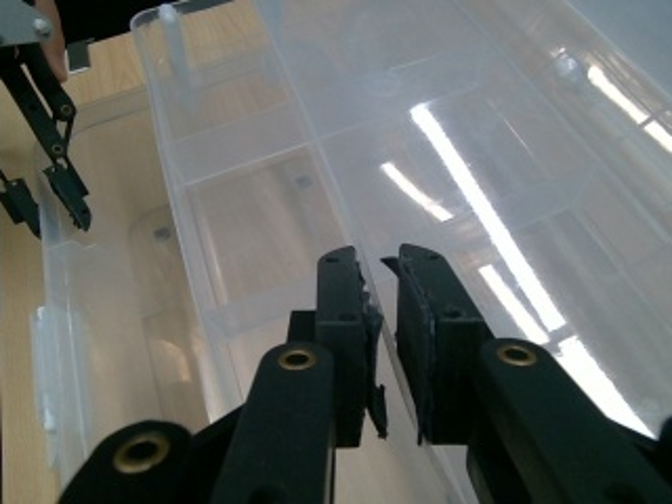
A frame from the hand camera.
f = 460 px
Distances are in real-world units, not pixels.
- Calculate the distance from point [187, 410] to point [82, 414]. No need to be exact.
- Approx. 0.09 m
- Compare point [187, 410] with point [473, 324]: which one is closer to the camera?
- Point [473, 324]
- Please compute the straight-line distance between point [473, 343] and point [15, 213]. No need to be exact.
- Approx. 0.27 m
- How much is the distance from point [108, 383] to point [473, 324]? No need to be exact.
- Approx. 0.29 m
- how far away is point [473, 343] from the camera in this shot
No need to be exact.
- Approx. 0.07 m
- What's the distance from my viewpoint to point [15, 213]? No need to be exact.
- Approx. 0.25 m
